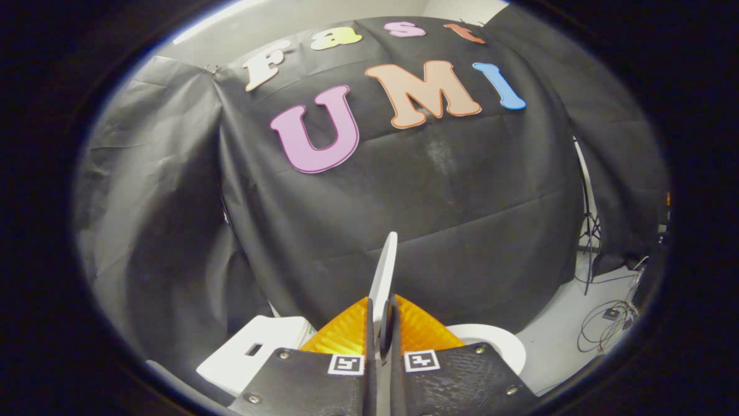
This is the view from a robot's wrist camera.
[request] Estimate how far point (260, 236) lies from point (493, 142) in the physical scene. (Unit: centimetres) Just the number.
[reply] 88.3
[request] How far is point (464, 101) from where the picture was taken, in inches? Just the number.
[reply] 22.7
